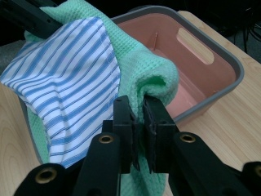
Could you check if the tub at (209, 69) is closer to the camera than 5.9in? no
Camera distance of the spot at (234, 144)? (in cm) Looks like 27.4cm.
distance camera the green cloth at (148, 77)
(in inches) The depth is 3.8in.
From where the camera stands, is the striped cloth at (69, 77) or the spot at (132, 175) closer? It looks like the spot at (132, 175) is nearer.
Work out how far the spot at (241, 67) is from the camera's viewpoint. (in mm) About 236mm.
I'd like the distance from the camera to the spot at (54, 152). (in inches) The spot at (54, 152) sits about 4.5in away.
